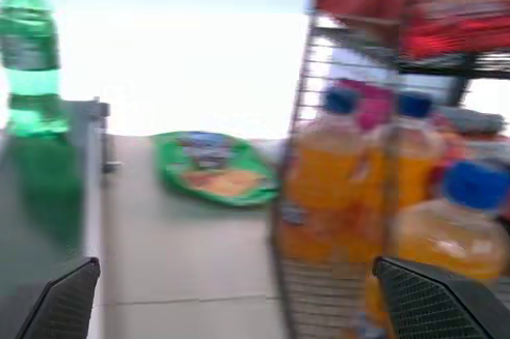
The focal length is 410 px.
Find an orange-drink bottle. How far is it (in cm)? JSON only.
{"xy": [327, 150], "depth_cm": 33.1}
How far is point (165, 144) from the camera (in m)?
0.54
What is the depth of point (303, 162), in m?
0.34
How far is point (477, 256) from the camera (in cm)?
21.3
